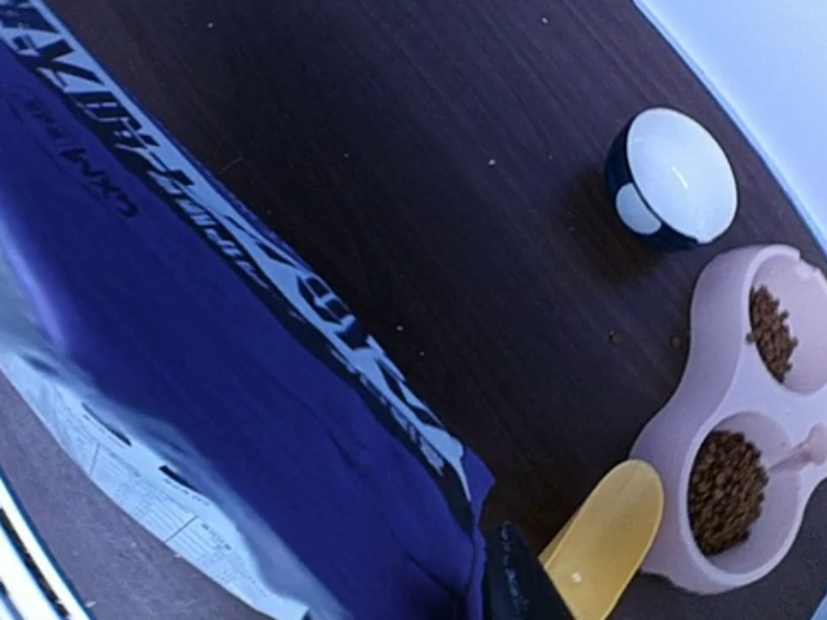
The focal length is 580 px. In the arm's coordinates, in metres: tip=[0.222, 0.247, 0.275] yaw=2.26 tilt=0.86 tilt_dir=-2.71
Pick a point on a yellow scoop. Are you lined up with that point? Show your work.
Yellow scoop: at (594, 559)
Going straight down, the gripper lands at: (315, 496)
Gap right in the image: about 0.166 m
Gap up in the image: about -0.045 m
Image right, in the arm's axes = (cos(yaw), sin(yaw)) = (cos(2.26), sin(2.26)) = (-0.636, 0.772)
Image up, in the arm's axes = (-sin(yaw), cos(yaw)) = (-0.772, -0.636)
Move = gap right * image right + gap up * image up = 0.166 * (-0.636, 0.772) + (-0.045) * (-0.772, -0.636) = (-0.071, 0.157) m
New position = tip + move = (0.222, 0.247) + (-0.071, 0.157) = (0.151, 0.404) m
Length of the move = sqrt((-0.071)^2 + 0.157^2) = 0.172 m
Lined up (within 0.02 m)? 0.172 >= 0.02, so no
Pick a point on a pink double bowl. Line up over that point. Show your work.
Pink double bowl: at (726, 392)
Going straight down, the gripper lands at: (315, 496)
Gap right in the image: about 0.281 m
Gap up in the image: about 0.056 m
Image right, in the arm's axes = (cos(yaw), sin(yaw)) = (cos(2.26), sin(2.26)) = (-0.636, 0.772)
Image up, in the arm's axes = (-sin(yaw), cos(yaw)) = (-0.772, -0.636)
Move = gap right * image right + gap up * image up = 0.281 * (-0.636, 0.772) + 0.056 * (-0.772, -0.636) = (-0.222, 0.181) m
New position = tip + move = (0.222, 0.247) + (-0.222, 0.181) = (0.000, 0.428) m
Length of the move = sqrt((-0.222)^2 + 0.181^2) = 0.286 m
Lined up before the move (within 0.02 m)? 0.286 >= 0.02, so no
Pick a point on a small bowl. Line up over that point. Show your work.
Small bowl: at (666, 172)
Going straight down, the gripper lands at: (315, 496)
Gap right in the image: about 0.273 m
Gap up in the image: about 0.244 m
Image right, in the arm's axes = (cos(yaw), sin(yaw)) = (cos(2.26), sin(2.26)) = (-0.636, 0.772)
Image up, in the arm's axes = (-sin(yaw), cos(yaw)) = (-0.772, -0.636)
Move = gap right * image right + gap up * image up = 0.273 * (-0.636, 0.772) + 0.244 * (-0.772, -0.636) = (-0.362, 0.056) m
New position = tip + move = (0.222, 0.247) + (-0.362, 0.056) = (-0.140, 0.303) m
Length of the move = sqrt((-0.362)^2 + 0.056^2) = 0.366 m
Lined up before the move (within 0.02 m)? 0.366 >= 0.02, so no
